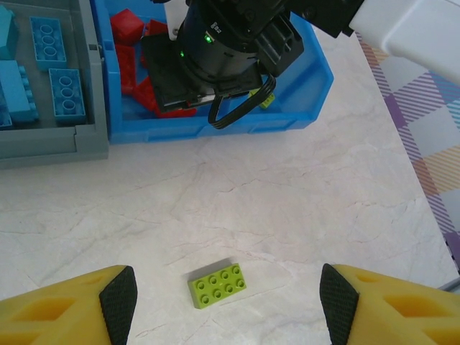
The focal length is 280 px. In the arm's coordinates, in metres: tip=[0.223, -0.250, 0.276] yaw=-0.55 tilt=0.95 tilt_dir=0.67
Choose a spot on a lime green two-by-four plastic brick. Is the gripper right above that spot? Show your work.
Lime green two-by-four plastic brick: at (217, 285)
Spot straight below the gripper: (125, 292)
Error right in the picture: about 0.100 m
Error up in the picture: about 0.007 m
Picture right, in the arm's axes = (cos(yaw), sin(yaw)) = (cos(-0.55), sin(-0.55)) = (0.853, -0.523)
Picture up, in the arm's axes = (-sin(yaw), cos(yaw)) = (0.523, 0.853)
Move = error right * picture right + error up * picture up = 0.100 * (0.853, -0.523) + 0.007 * (0.523, 0.853) = (0.089, -0.046) m
New position = tip + move = (0.223, -0.250) + (0.089, -0.046) = (0.312, -0.296) m
Length of the move = sqrt(0.089^2 + (-0.046)^2) = 0.100 m
Lined up (within 0.02 m)? 0.100 >= 0.02, so no
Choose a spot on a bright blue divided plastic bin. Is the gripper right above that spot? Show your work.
Bright blue divided plastic bin: at (180, 132)
Spot straight below the gripper: (125, 292)
Error right in the picture: about 0.038 m
Error up in the picture: about 0.184 m
Picture right, in the arm's axes = (cos(yaw), sin(yaw)) = (cos(-0.55), sin(-0.55)) = (0.853, -0.523)
Picture up, in the arm's axes = (-sin(yaw), cos(yaw)) = (0.523, 0.853)
Move = error right * picture right + error up * picture up = 0.038 * (0.853, -0.523) + 0.184 * (0.523, 0.853) = (0.129, 0.137) m
New position = tip + move = (0.223, -0.250) + (0.129, 0.137) = (0.352, -0.113) m
Length of the move = sqrt(0.129^2 + 0.137^2) = 0.188 m
Lined up (within 0.02 m)? 0.188 >= 0.02, so no
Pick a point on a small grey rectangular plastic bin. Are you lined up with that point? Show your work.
Small grey rectangular plastic bin: at (50, 147)
Spot straight below the gripper: (125, 292)
Error right in the picture: about -0.094 m
Error up in the picture: about 0.130 m
Picture right, in the arm's axes = (cos(yaw), sin(yaw)) = (cos(-0.55), sin(-0.55)) = (0.853, -0.523)
Picture up, in the arm's axes = (-sin(yaw), cos(yaw)) = (0.523, 0.853)
Move = error right * picture right + error up * picture up = -0.094 * (0.853, -0.523) + 0.130 * (0.523, 0.853) = (-0.012, 0.160) m
New position = tip + move = (0.223, -0.250) + (-0.012, 0.160) = (0.211, -0.090) m
Length of the move = sqrt((-0.012)^2 + 0.160^2) = 0.160 m
Lined up (within 0.02 m)? 0.160 >= 0.02, so no
